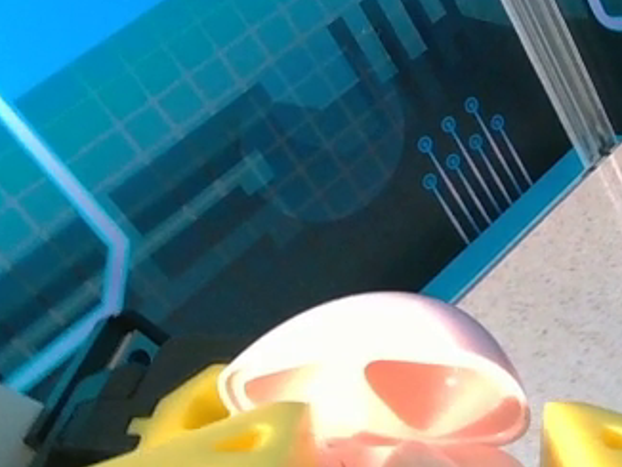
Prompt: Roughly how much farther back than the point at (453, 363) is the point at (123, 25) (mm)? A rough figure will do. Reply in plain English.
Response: The point at (123, 25) sits deeper in the scene than the point at (453, 363), by 566 mm.

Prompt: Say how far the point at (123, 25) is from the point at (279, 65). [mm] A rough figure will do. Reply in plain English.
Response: The straight-line distance between the point at (123, 25) and the point at (279, 65) is 149 mm.

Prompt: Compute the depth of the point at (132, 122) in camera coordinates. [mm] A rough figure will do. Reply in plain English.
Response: Along the camera's viewing axis, the point at (132, 122) is 693 mm out.

